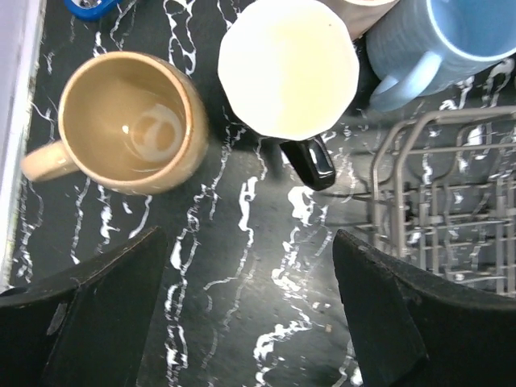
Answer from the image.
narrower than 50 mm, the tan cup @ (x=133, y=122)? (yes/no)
No

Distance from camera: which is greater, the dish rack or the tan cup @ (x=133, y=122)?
dish rack

